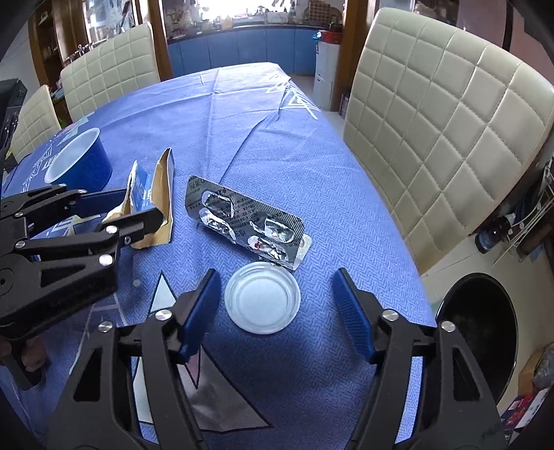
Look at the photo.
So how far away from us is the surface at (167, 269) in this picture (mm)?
Approximately 125 millimeters
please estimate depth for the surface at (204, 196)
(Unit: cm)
Approximately 11.1 centimeters
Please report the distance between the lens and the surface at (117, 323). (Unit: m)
Approximately 0.101 meters
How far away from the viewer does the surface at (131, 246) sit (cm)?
Approximately 13.2 centimeters
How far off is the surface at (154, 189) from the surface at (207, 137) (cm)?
Approximately 9.6 centimeters
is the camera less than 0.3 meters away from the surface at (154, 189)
Yep
